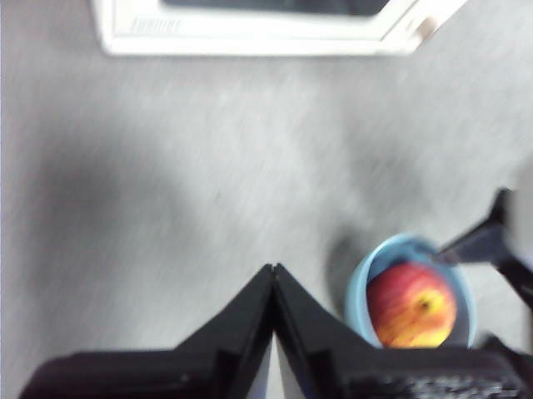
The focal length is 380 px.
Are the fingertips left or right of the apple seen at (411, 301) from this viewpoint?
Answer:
left
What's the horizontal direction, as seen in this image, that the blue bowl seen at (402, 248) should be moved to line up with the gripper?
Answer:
left
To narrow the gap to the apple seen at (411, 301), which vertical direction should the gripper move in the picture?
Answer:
down
